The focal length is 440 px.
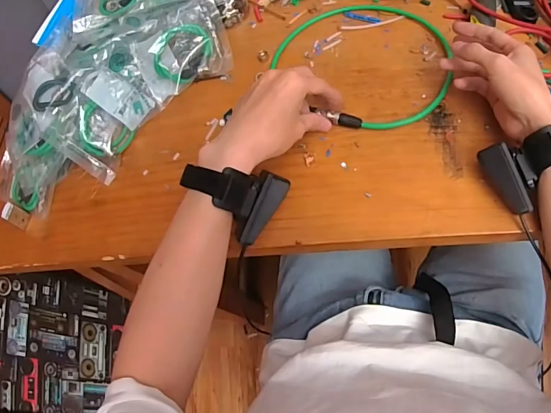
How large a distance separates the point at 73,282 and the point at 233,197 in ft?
3.558

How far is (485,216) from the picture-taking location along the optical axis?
0.385 meters

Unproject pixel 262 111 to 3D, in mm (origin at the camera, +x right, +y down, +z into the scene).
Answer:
(-14, -86, 390)

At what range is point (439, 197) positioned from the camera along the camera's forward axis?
1.328ft

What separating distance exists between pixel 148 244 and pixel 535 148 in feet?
1.373

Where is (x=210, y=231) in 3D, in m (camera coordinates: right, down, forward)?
(-0.056, 0.021, 0.370)

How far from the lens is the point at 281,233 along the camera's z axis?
440 millimetres

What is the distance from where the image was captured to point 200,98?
1.814ft

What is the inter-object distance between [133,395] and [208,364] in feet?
3.051

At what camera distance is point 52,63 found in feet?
1.804

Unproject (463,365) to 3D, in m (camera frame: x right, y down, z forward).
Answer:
(0.177, 0.153, 0.370)

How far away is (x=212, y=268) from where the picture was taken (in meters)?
0.380

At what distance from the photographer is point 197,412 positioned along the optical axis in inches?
46.68

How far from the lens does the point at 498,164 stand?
1.188 ft

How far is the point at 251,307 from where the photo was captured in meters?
1.195

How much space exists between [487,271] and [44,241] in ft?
2.006
